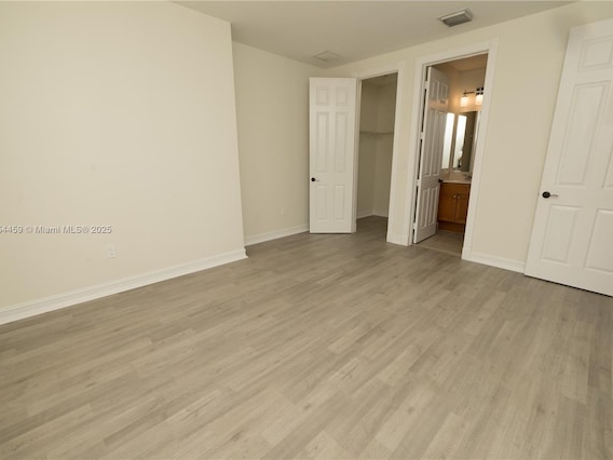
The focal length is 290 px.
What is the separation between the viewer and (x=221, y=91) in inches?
129

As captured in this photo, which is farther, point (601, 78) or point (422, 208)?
point (422, 208)

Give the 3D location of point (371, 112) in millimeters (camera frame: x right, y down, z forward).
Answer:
(1349, -2395, 5911)

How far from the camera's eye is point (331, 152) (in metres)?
4.69

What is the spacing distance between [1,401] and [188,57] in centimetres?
301

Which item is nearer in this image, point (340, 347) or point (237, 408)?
point (237, 408)

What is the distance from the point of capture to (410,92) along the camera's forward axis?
12.7 feet

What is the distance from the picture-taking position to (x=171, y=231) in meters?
3.19

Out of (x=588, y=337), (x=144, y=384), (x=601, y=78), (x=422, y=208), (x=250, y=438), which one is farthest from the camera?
(x=422, y=208)

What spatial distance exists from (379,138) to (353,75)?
1.92 meters

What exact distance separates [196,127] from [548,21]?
144 inches

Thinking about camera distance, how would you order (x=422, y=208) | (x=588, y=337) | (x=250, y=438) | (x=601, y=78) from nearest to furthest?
(x=250, y=438) → (x=588, y=337) → (x=601, y=78) → (x=422, y=208)

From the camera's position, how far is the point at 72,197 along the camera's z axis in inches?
101

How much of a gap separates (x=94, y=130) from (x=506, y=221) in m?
4.26

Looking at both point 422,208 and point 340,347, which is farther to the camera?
point 422,208

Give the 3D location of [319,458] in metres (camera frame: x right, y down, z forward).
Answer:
(0.06, 1.01, 1.29)

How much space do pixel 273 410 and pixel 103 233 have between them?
2.27 meters

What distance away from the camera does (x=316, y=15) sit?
2.97 m

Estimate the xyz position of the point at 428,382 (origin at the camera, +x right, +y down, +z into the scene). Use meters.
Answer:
(0.73, 0.91, 1.70)

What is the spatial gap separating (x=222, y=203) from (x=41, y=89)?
5.79ft

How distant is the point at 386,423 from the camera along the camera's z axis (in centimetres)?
145

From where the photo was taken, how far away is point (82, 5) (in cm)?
241

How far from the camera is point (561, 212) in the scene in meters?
2.85
